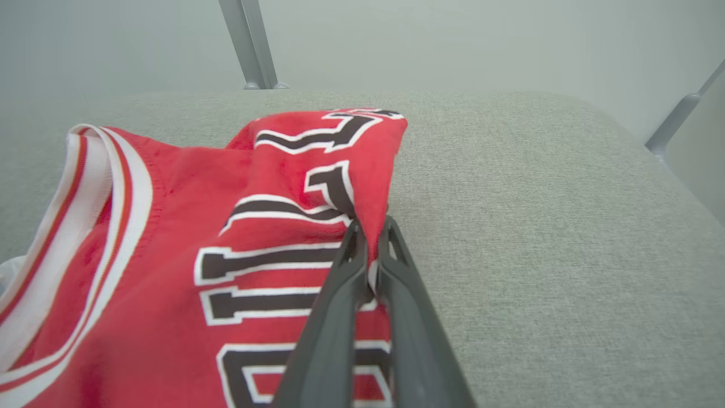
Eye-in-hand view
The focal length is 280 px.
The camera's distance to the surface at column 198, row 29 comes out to 55.0 cm.
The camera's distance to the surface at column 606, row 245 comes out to 17.9 cm.
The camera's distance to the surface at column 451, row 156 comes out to 23.7 cm.
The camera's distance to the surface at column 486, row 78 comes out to 58.9 cm.
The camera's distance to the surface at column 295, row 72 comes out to 60.2 cm.
